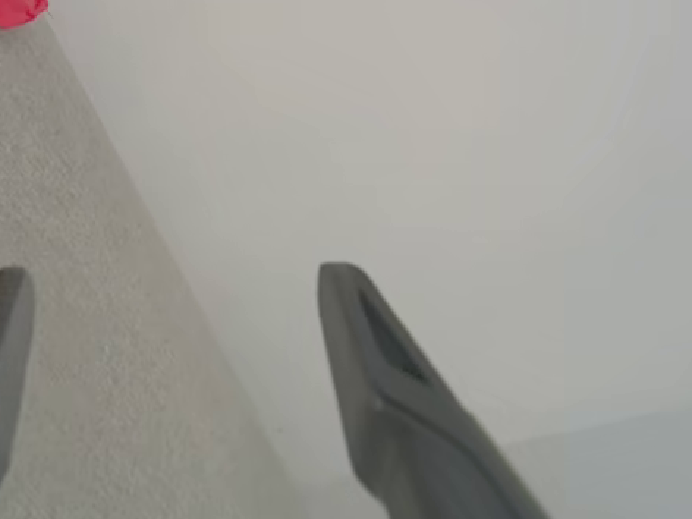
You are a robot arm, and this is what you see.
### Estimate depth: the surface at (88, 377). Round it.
11 in

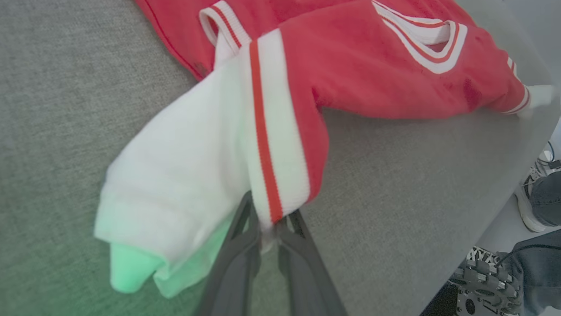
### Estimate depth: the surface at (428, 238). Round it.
7 in

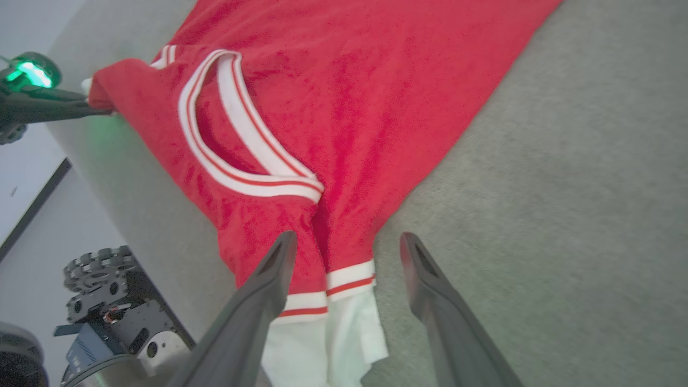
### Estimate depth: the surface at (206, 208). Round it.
8 in

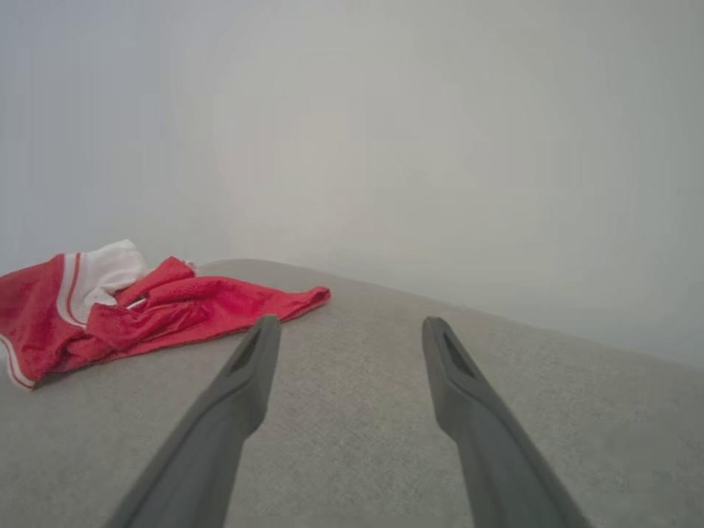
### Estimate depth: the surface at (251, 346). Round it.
4 in

